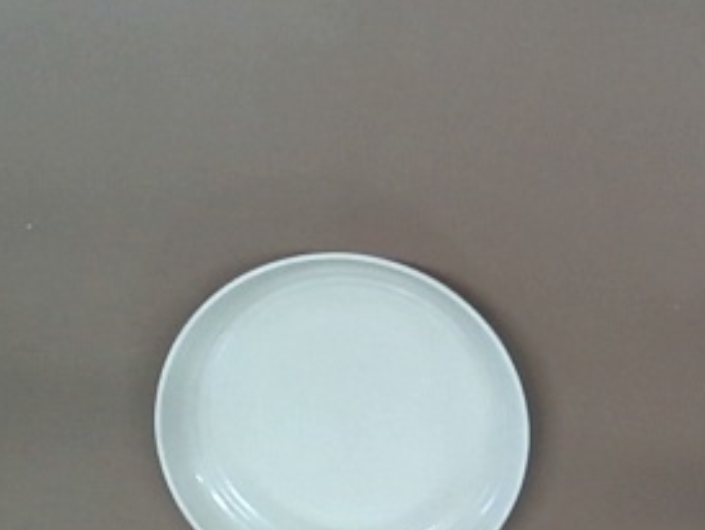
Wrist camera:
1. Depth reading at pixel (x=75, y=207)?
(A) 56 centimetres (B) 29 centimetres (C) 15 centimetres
(A)
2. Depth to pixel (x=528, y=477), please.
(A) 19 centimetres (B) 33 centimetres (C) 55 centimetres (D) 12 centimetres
(C)
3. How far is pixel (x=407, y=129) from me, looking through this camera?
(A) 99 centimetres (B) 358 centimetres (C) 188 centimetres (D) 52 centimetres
(D)
